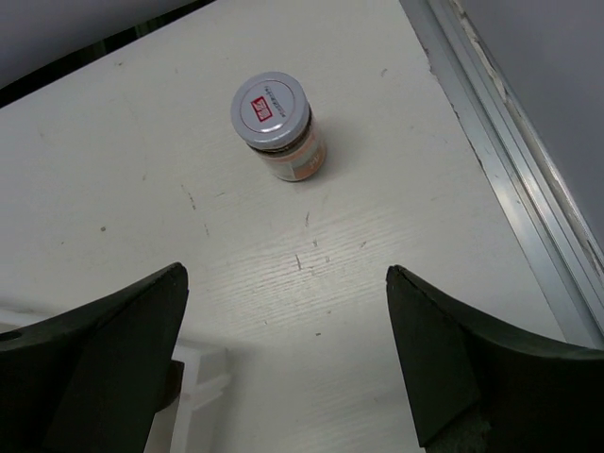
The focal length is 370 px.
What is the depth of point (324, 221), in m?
0.358
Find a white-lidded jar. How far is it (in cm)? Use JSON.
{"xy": [271, 113], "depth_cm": 28.4}
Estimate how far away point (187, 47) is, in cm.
43.3
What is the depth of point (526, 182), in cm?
33.3
